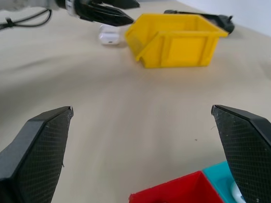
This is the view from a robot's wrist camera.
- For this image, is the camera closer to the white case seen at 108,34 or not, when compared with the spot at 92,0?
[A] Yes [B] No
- [B] No
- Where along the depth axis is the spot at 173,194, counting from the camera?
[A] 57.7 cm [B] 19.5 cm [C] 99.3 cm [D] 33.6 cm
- [B] 19.5 cm
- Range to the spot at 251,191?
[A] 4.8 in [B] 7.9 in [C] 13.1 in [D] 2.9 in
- [D] 2.9 in
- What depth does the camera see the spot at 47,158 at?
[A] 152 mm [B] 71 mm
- [B] 71 mm
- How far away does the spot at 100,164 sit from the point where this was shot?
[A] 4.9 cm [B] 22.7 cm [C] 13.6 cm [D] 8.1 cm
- [B] 22.7 cm
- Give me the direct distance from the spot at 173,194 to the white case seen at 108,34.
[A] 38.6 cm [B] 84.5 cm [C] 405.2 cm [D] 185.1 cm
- [A] 38.6 cm
